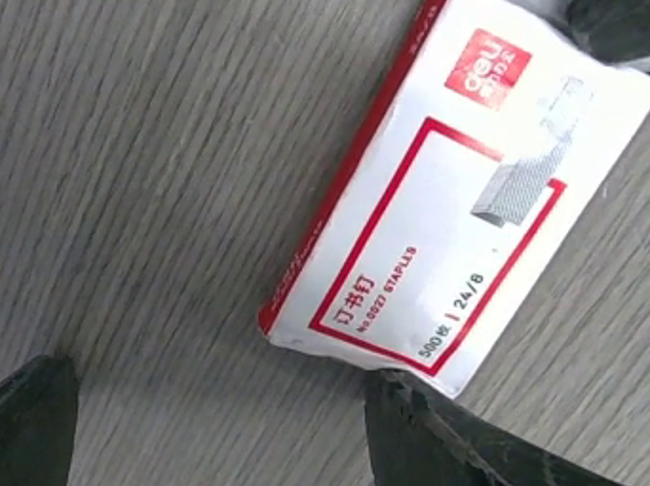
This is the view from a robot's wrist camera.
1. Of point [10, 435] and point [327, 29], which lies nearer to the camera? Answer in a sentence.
When point [10, 435] and point [327, 29] are compared by distance to the camera, the closer is point [10, 435].
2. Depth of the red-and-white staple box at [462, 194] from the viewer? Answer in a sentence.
The red-and-white staple box at [462, 194] appears at a camera distance of 12.8 centimetres.
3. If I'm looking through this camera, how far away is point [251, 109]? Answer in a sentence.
From where the picture was taken, point [251, 109] is about 13.0 centimetres away.
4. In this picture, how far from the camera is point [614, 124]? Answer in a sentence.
The camera depth at point [614, 124] is 12.6 centimetres.
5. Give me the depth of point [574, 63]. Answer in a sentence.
The range from the camera to point [574, 63] is 12.2 centimetres.
